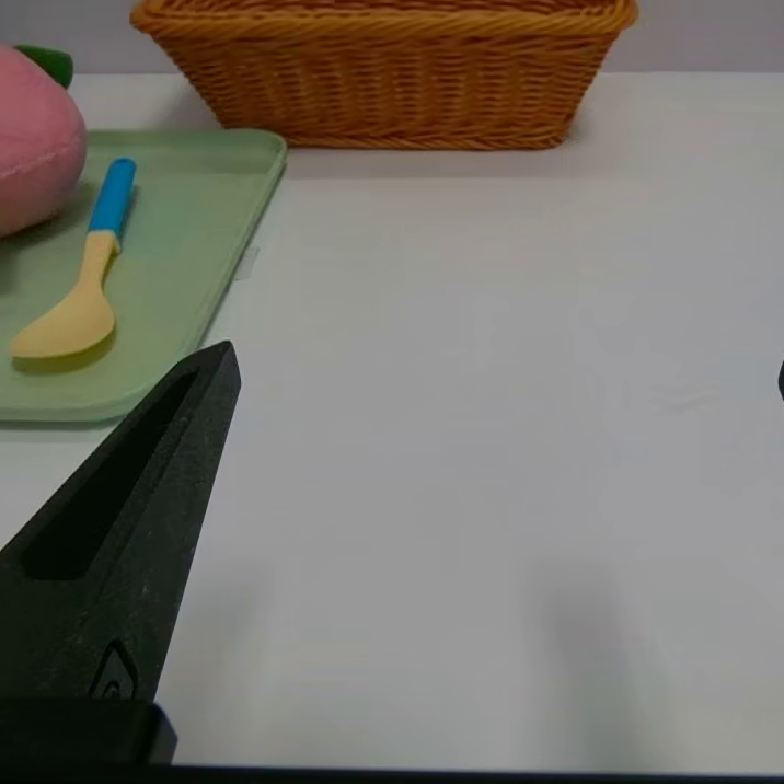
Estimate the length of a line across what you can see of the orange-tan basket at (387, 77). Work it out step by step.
Physical size ≈ 24.5 cm
Edges: (183, 73), (597, 73)
Size in the image = 597 - 183 = 414 px
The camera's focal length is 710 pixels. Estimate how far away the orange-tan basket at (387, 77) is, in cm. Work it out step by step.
Depth = focal length * physical size / size in the image = 710 * 24.5 / 414 = 42.0 cm
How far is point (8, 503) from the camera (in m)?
0.240
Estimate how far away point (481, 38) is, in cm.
39.1
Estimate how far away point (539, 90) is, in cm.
42.1
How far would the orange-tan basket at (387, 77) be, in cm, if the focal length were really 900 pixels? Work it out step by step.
Depth = focal length * physical size / size in the image = 900 * 24.5 / 414 = 53.3 cm
